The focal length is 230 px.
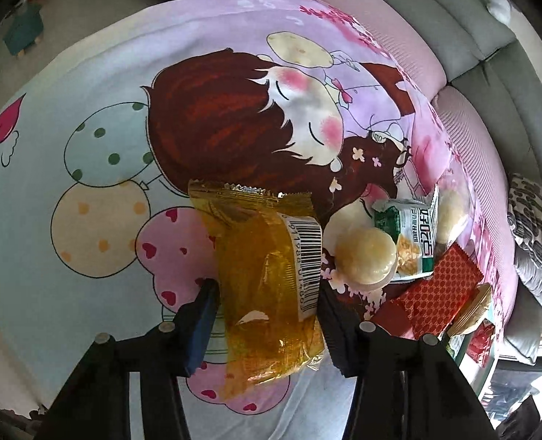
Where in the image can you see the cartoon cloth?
(83, 122)

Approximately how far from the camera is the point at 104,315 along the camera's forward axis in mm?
91

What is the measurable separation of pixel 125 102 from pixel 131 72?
1.25 inches

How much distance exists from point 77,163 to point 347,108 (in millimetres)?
206

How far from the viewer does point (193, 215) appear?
0.12 m

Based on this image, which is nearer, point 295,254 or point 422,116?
point 295,254

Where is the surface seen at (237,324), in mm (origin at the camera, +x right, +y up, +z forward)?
(-15, -48, 94)

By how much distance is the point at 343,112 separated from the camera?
16.9 cm

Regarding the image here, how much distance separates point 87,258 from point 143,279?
37 mm

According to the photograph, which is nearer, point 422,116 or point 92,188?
point 92,188

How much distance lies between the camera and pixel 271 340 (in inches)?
3.63

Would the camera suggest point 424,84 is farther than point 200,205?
Yes

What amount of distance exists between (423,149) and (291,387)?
27.9cm

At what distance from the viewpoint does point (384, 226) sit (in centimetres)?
15.9

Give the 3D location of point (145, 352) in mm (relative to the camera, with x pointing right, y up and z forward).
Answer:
(-41, -43, 55)

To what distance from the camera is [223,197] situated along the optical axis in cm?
12.2

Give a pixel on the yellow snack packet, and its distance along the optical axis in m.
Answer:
[269, 286], 0.092 m

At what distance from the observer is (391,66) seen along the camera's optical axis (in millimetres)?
240

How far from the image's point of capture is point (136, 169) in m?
0.11
